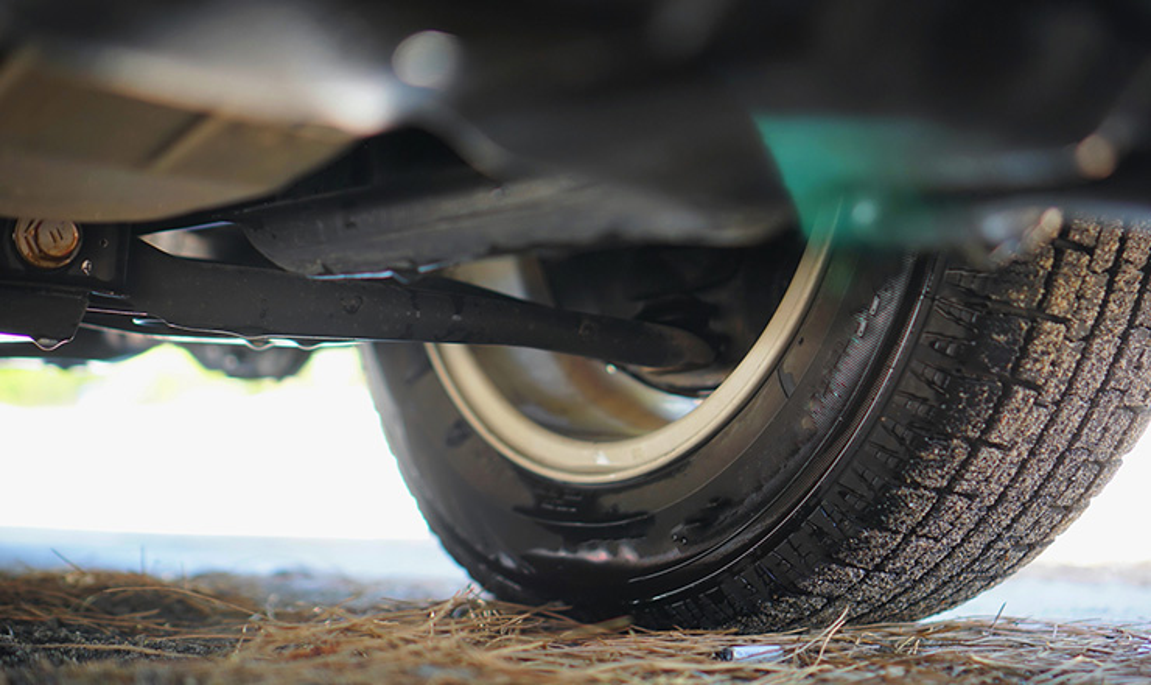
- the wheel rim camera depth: 102.4 cm
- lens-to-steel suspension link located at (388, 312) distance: 76.8 cm
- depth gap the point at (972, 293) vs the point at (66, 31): 24.8 cm
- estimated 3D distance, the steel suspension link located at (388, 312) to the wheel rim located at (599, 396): 29.6 cm
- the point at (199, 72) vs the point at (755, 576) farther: The point at (755, 576)
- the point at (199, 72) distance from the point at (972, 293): 42.8 cm
